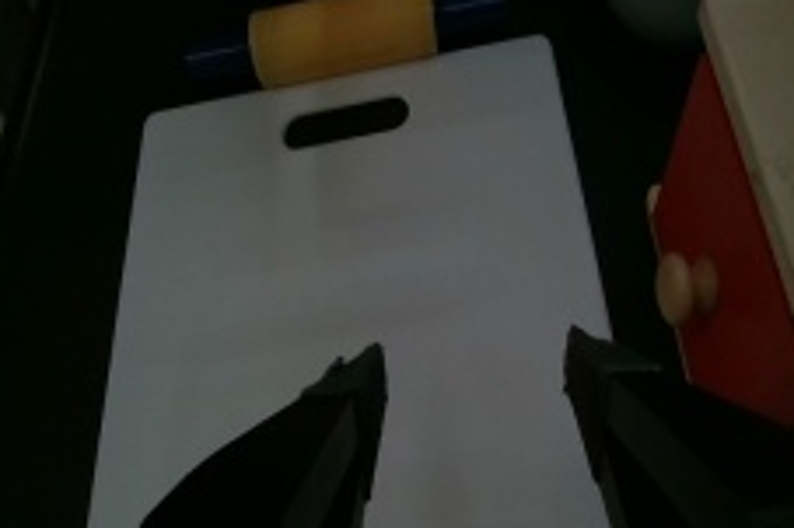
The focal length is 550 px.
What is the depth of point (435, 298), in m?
0.289
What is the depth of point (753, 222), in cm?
19.0
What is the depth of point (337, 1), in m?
0.325
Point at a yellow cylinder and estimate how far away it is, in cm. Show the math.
Pixel: (383, 26)
Edge pixels: (254, 52), (432, 15)
Size in pixels = √((432 − 254)² + (52 − 15)²) = 182 px
Real size ≈ 10.7 cm
Depth = focal length × real size ÷ size in pixels = 550 × 10.7 ÷ 182 = 32.3 cm
